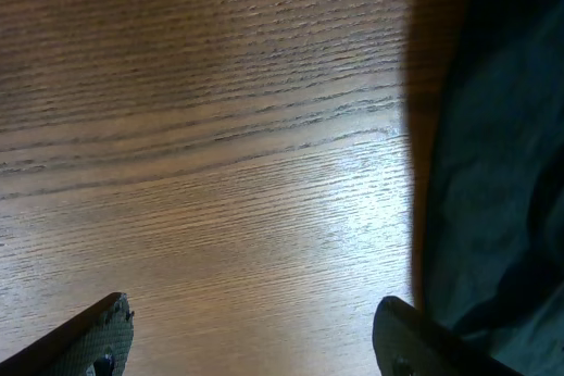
TCP lateral offset to the dark garment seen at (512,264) (meters) = right by 0.127
the dark garment forward offset from the fingertips along the tool axis (meters) = 0.068
